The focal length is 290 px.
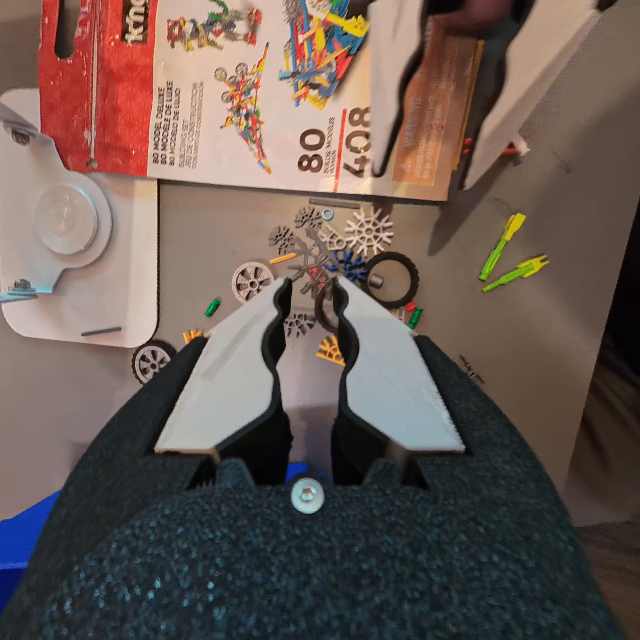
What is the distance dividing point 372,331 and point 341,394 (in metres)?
0.03

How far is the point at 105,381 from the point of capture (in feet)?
0.92

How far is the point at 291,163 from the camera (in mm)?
221

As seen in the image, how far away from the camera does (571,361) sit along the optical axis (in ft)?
0.74

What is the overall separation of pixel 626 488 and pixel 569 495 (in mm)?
51

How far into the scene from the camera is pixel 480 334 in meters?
0.23

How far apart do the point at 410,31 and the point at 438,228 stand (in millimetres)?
132

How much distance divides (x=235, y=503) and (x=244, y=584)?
0.01 meters

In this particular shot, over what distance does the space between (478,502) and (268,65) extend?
291 millimetres

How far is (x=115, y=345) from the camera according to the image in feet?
0.88

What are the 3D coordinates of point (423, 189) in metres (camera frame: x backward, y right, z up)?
(-0.213, 0.077, 0.097)

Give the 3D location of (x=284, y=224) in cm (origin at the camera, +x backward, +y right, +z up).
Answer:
(-23.8, -3.0, 8.0)

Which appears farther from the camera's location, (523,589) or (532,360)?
(532,360)

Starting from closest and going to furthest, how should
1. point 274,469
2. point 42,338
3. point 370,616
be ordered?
1. point 370,616
2. point 274,469
3. point 42,338

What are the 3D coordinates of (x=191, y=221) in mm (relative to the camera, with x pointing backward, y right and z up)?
(-248, -113, 86)

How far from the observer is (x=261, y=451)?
7.3 cm

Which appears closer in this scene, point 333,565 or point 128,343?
point 333,565

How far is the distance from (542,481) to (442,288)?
0.19 meters

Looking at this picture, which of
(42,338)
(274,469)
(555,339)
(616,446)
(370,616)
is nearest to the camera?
(370,616)

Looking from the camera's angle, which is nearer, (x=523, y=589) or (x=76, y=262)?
(x=523, y=589)

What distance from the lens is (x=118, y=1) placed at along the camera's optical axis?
218 millimetres

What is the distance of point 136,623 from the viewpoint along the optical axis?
1.54 inches

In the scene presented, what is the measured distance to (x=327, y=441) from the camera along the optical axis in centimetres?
26.0
